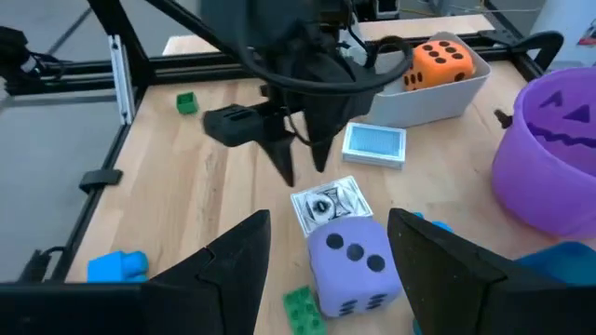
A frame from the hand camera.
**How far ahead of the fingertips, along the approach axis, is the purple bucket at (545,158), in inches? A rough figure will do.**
7 inches

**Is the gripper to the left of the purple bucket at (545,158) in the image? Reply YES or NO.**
YES

